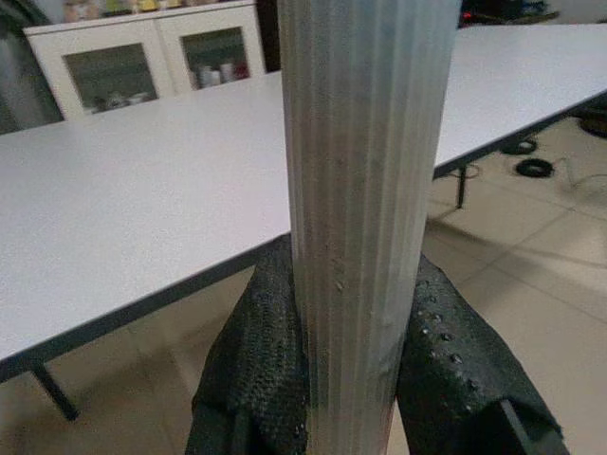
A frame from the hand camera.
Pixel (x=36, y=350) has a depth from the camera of 0.260 m.
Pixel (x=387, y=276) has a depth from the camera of 0.061 m.
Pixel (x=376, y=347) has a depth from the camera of 0.068 m.
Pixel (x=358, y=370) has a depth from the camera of 0.071 m.
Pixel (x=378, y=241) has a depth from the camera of 0.059 m.
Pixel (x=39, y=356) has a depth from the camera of 0.264 m.
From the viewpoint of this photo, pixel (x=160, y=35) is 1.199 m away.
